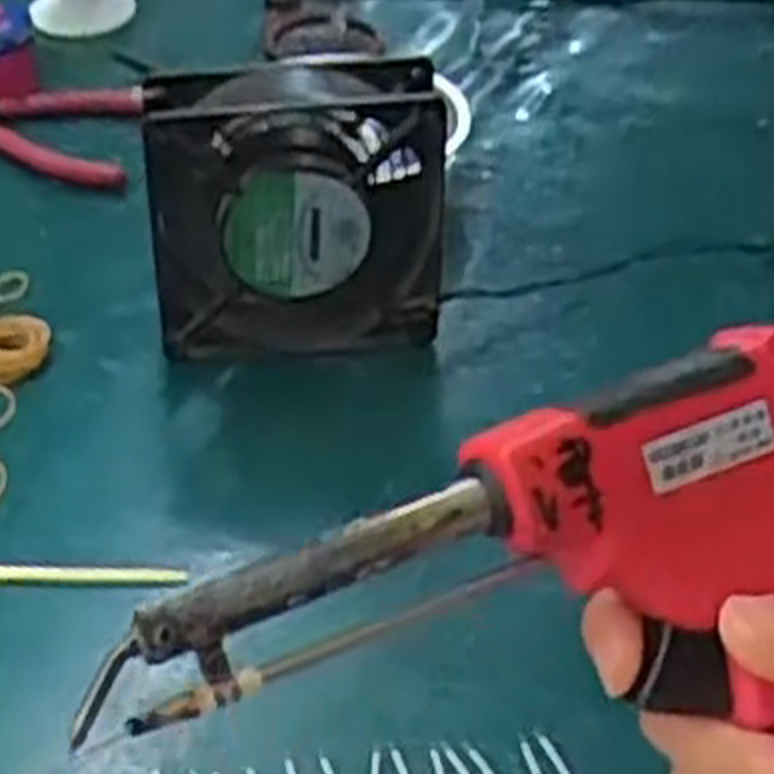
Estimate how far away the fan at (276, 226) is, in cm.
62.6
